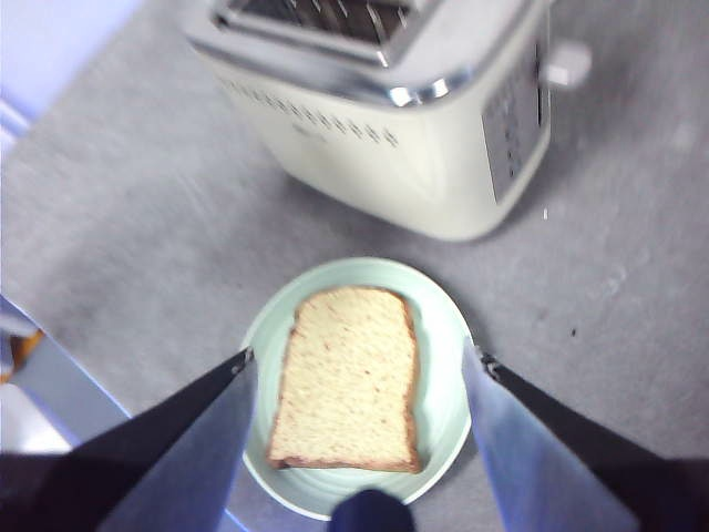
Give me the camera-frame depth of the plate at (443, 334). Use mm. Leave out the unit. 388
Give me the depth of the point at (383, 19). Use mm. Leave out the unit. 337
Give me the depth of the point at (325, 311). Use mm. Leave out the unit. 416
